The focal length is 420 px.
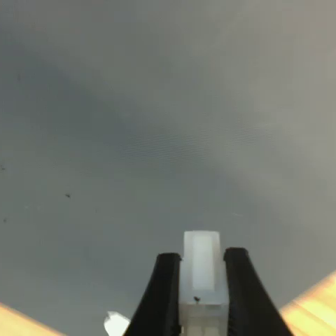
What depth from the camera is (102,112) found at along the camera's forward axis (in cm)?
15.4

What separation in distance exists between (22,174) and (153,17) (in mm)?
80

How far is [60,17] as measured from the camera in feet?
0.446

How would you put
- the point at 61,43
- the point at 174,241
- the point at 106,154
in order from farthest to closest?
the point at 174,241 > the point at 106,154 > the point at 61,43

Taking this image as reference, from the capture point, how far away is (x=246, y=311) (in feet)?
0.258

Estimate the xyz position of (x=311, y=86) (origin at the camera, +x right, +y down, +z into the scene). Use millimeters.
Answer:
(49, -28, 145)

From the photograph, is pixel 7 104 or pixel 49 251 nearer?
pixel 7 104

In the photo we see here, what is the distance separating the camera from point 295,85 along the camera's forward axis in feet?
0.477

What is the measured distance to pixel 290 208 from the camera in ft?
0.573

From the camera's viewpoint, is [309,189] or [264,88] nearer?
[264,88]

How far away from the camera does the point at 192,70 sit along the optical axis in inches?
5.67

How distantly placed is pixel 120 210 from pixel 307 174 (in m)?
0.077

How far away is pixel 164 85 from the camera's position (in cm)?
14.7

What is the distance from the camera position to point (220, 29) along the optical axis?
0.136 meters

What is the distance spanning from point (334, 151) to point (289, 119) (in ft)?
0.076

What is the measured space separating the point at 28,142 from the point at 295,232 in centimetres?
11.4

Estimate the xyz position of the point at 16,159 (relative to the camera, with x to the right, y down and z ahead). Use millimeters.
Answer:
(-58, -3, 166)
